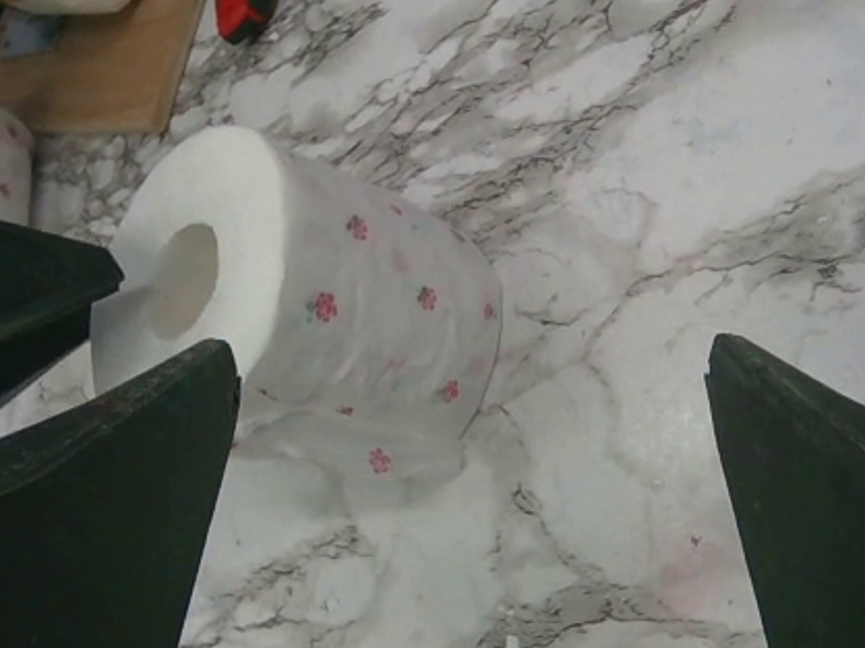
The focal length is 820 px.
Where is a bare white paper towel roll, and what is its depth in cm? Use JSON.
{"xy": [356, 311], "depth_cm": 26.3}
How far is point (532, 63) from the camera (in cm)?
36.2
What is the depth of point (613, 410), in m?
0.296
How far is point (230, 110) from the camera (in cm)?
48.8
